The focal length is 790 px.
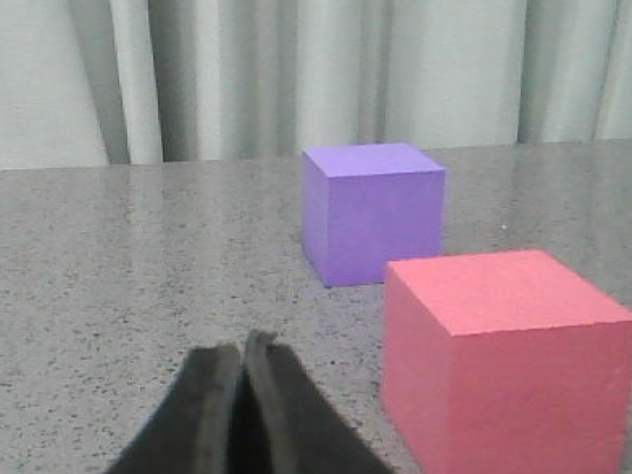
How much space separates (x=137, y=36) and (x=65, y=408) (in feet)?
1.249

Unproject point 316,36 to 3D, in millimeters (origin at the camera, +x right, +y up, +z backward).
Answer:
(1, 163, -643)

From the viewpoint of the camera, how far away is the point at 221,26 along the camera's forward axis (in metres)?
0.620

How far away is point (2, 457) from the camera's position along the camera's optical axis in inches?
10.64

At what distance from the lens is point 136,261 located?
0.440 metres

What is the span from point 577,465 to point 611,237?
253 mm

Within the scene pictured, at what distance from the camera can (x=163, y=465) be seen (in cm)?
8.1

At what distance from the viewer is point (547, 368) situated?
0.248m

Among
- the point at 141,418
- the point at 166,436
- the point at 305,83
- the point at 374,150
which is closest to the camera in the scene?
the point at 166,436

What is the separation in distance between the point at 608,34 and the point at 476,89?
0.119 m

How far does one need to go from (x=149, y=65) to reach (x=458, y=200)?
265mm

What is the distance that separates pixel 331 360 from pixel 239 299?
0.075 m

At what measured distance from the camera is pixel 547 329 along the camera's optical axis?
244mm

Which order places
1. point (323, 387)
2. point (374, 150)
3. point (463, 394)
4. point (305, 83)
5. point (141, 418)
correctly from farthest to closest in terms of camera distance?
point (305, 83)
point (374, 150)
point (323, 387)
point (141, 418)
point (463, 394)

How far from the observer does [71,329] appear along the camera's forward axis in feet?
1.183

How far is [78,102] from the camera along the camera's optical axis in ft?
2.019

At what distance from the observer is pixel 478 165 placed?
0.639 m

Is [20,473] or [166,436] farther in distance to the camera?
[20,473]

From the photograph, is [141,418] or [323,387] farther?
[323,387]

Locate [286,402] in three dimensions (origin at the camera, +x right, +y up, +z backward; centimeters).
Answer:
(-0.4, -2.0, -9.9)

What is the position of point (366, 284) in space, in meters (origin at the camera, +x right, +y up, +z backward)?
(0.026, -0.025, -0.415)

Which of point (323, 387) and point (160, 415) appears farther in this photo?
point (323, 387)

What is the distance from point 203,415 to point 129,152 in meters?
0.580
